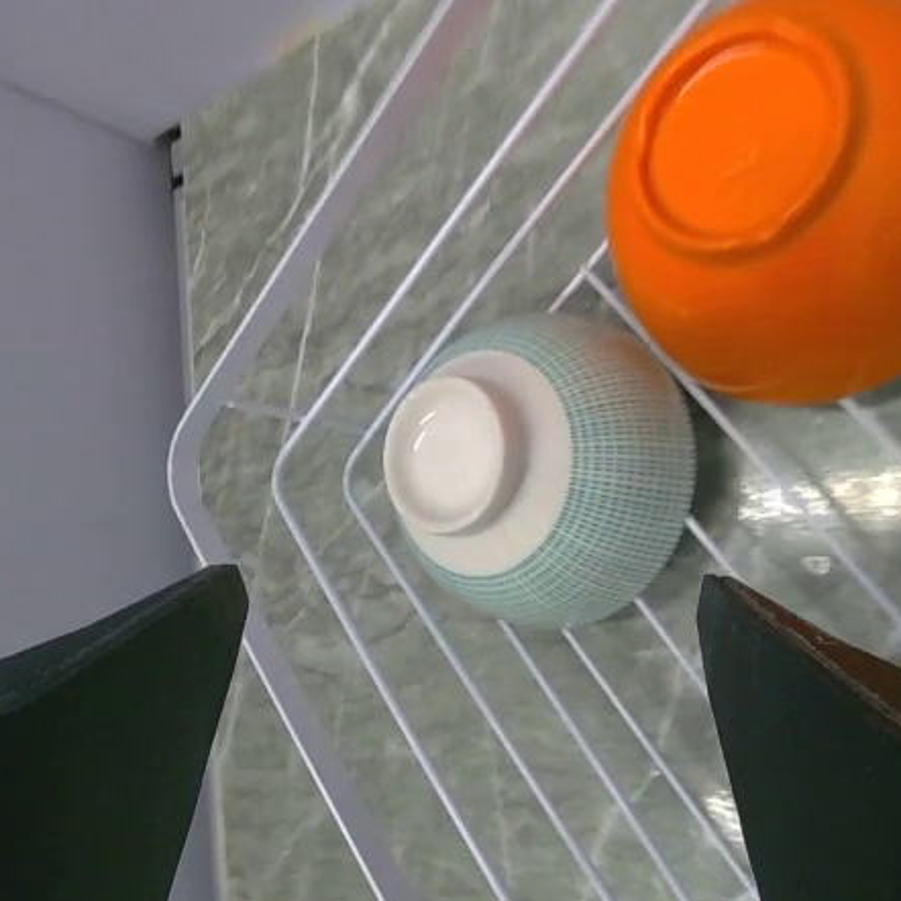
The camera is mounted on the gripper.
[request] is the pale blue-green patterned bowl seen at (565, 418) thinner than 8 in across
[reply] yes
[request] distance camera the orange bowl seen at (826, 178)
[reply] The orange bowl seen at (826, 178) lies at roughly 7.0 in from the camera.
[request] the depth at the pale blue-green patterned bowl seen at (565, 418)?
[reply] The pale blue-green patterned bowl seen at (565, 418) is at a depth of 9.3 in.
